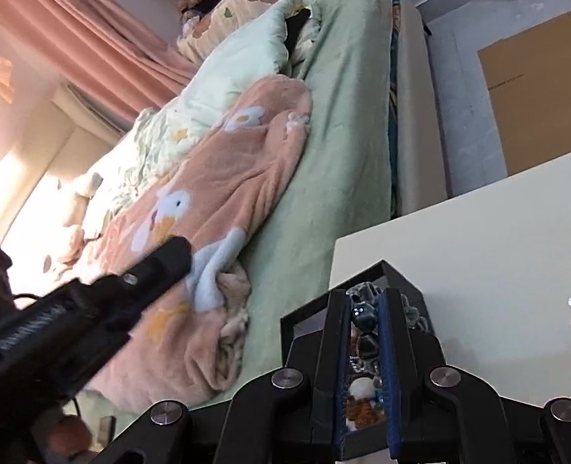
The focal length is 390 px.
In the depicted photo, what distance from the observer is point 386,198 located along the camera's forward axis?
1.820 ft

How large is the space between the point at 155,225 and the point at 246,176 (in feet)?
0.57

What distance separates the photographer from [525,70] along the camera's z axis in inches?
35.76

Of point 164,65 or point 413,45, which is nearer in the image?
point 413,45

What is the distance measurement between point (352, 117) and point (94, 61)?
1.94m

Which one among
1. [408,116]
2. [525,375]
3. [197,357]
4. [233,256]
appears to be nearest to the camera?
[525,375]

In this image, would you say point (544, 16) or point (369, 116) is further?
point (544, 16)

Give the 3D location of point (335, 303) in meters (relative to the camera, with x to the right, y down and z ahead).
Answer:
(0.014, 0.021, 0.113)

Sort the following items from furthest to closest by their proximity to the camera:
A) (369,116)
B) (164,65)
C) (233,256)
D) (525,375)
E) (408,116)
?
(164,65), (408,116), (369,116), (233,256), (525,375)

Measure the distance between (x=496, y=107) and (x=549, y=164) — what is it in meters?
0.82

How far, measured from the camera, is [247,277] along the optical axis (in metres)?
0.51

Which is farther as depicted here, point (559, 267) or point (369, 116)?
point (369, 116)

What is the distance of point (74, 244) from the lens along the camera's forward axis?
53.24 inches

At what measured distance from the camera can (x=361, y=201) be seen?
0.50m

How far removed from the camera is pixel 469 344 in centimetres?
24.7

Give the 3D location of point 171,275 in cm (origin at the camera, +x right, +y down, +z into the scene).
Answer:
(-6.0, 2.3, 19.9)

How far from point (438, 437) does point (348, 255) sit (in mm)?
331

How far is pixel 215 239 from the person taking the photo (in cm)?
52.0

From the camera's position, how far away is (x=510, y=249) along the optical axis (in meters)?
0.26

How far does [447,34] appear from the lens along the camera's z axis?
4.344 ft

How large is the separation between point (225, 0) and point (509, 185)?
1.82 meters

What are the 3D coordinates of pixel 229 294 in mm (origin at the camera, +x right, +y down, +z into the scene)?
(-70, 76, 480)

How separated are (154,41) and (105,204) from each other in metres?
1.05
